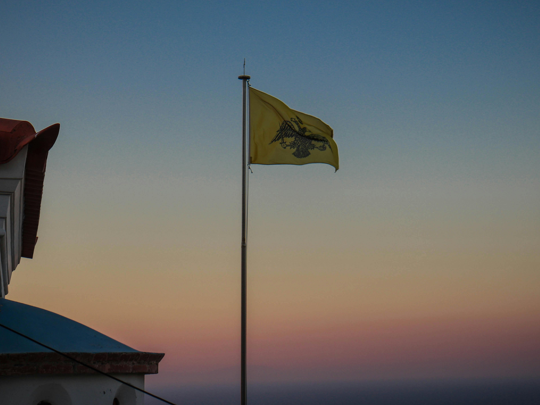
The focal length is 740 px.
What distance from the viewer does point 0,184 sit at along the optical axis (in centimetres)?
770

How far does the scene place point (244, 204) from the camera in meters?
14.7

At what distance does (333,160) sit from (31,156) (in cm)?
806

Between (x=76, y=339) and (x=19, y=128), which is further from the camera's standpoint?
(x=76, y=339)

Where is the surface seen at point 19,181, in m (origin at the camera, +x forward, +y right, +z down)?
(7.79, -2.66, -0.22)

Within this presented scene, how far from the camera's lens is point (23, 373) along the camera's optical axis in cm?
998

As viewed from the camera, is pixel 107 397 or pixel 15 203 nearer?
pixel 15 203

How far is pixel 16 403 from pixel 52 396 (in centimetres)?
59

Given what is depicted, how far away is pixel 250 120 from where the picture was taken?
1501cm

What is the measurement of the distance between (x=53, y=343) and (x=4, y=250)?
285cm

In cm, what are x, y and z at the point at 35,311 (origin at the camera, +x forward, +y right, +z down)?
(1201, -384, 178)

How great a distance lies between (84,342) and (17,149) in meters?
4.62

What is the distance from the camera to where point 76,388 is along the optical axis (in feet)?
34.7

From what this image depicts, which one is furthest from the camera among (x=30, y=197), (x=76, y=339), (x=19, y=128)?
(x=76, y=339)

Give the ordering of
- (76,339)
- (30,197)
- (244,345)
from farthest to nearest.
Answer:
(244,345), (76,339), (30,197)

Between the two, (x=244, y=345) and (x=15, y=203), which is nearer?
(x=15, y=203)

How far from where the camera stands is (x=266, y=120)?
15.1 metres

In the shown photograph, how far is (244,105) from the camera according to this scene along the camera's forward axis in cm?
1490

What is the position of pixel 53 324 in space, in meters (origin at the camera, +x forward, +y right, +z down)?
(11.59, -3.41, 1.92)

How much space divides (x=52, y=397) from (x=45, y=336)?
995mm

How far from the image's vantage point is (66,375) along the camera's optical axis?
10.5 meters

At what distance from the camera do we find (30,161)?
8.64 metres

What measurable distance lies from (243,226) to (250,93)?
2.76 metres
